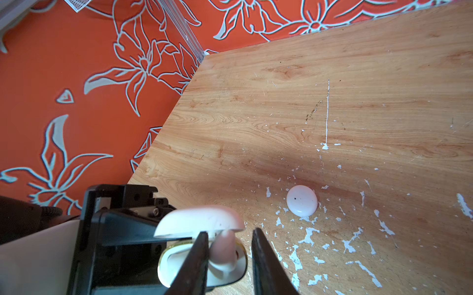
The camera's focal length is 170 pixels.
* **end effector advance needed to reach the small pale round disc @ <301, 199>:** 6in.
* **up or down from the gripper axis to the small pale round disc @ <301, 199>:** Down.
